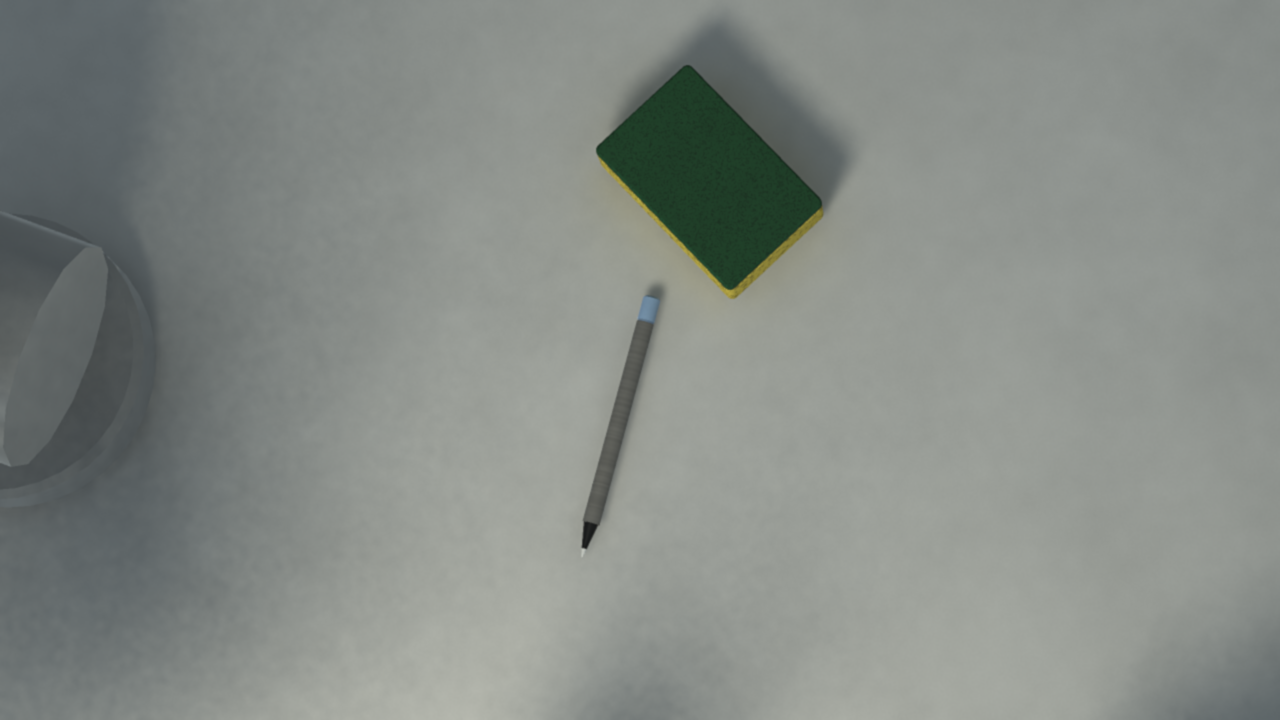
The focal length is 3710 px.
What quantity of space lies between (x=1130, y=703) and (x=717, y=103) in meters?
0.34

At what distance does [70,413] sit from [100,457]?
0.082 feet

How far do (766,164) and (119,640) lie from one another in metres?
0.38

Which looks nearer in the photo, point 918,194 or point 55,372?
point 55,372

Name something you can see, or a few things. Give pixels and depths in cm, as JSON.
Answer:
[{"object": "pen", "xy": [619, 418], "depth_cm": 175.0}]

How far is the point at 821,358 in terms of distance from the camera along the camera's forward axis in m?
1.76

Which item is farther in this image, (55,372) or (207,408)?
(207,408)

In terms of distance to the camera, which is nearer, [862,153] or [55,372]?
[55,372]

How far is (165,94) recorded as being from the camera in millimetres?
1804

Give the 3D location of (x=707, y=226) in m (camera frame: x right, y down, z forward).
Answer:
(0.032, -0.063, 1.742)

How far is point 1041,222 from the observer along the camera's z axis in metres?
1.76

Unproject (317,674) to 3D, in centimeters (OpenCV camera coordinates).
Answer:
(-15.2, 14.8, 174.9)

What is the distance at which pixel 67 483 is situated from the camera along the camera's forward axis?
5.737 feet

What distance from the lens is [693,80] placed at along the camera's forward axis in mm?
1755

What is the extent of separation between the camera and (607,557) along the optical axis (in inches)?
68.79

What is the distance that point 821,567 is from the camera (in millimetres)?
1738

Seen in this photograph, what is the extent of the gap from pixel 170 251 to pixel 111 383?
0.08 m

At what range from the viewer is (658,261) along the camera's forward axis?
5.807 ft
